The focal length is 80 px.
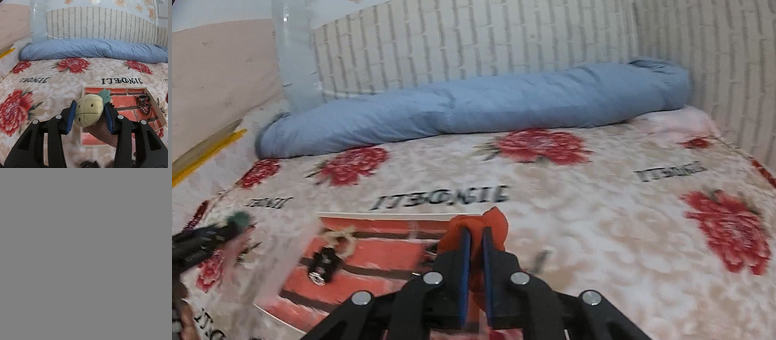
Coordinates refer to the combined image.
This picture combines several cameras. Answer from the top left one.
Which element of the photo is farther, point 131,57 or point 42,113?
point 131,57

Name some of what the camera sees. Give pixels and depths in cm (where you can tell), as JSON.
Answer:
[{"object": "rolled blue quilt", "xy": [96, 49], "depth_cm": 65.8}, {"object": "pink ribbed scrunchie", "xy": [99, 131], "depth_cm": 9.8}, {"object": "plush pineapple charm", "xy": [89, 111], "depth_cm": 9.7}, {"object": "floral bedspread", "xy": [37, 90], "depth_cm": 35.7}, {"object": "white-rimmed tray", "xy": [158, 107]}]

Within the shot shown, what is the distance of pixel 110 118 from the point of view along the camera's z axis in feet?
0.251

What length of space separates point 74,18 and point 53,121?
114.8cm

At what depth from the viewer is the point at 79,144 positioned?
18.0cm

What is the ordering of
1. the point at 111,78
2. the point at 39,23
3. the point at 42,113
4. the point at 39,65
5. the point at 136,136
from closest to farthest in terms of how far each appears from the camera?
1. the point at 136,136
2. the point at 42,113
3. the point at 111,78
4. the point at 39,65
5. the point at 39,23

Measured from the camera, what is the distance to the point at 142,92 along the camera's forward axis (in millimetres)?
340

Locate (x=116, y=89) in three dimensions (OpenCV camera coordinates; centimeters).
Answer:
(14.7, 2.5, 34.2)

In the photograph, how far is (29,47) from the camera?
677 mm

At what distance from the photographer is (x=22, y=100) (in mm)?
296

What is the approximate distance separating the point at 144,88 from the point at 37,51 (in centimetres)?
92.0

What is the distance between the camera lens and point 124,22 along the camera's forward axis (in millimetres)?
763

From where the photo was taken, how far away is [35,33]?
83.4 centimetres

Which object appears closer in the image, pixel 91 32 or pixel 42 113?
pixel 42 113

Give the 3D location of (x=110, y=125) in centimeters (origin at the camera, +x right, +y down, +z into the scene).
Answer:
(2.6, 4.1, 6.8)

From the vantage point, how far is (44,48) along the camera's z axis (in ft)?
2.137

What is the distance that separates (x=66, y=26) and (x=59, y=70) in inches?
30.00

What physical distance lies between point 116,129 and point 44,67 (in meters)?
0.626
